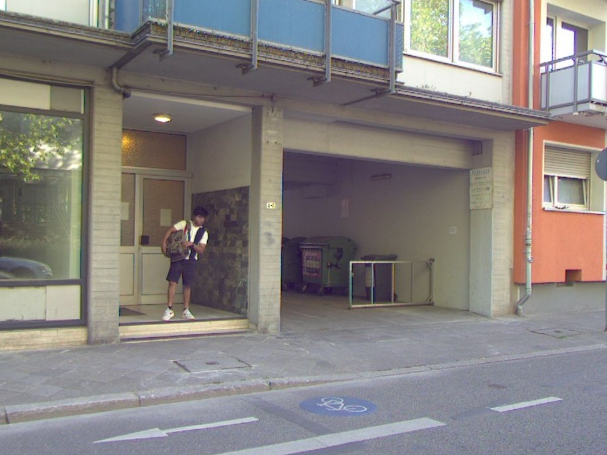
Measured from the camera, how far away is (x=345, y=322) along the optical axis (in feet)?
33.9

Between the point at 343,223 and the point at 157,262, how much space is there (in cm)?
654

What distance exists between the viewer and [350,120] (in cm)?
1113

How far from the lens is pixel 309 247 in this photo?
15.6 meters

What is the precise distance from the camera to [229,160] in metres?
10.1

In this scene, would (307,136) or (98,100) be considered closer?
(98,100)

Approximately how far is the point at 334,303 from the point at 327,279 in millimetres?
2699

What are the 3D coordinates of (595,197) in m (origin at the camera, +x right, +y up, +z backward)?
(6.45, 0.64, -14.27)

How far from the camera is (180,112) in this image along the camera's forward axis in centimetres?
1009

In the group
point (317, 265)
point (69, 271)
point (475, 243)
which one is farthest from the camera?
point (317, 265)

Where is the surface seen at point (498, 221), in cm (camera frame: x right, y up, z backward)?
(381, 11, -1254)

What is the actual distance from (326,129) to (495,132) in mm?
3726

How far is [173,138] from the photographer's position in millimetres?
11459

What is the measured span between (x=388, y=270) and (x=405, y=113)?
3569 millimetres

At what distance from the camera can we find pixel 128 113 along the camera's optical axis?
1014 centimetres

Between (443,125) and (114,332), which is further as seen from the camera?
(443,125)

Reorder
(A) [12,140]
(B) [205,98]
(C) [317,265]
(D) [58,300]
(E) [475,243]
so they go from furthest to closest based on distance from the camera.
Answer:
(C) [317,265]
(E) [475,243]
(A) [12,140]
(B) [205,98]
(D) [58,300]

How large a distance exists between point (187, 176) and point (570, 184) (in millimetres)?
8867

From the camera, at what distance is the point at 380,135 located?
37.9 ft

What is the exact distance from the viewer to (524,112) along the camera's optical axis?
11.6 meters

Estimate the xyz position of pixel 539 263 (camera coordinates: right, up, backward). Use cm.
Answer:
(478, -71, -1300)

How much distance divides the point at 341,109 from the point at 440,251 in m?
4.68

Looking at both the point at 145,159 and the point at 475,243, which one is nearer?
the point at 145,159
